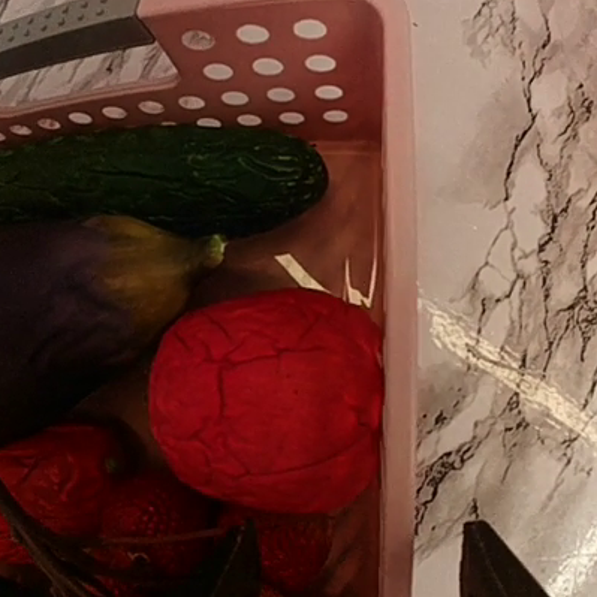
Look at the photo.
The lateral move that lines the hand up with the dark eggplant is nine centimetres left.
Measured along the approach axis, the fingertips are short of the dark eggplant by four centimetres.
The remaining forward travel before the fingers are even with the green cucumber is eight centimetres.
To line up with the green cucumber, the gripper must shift left.
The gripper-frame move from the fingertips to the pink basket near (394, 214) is one centimetre right, six centimetres up and three centimetres forward.
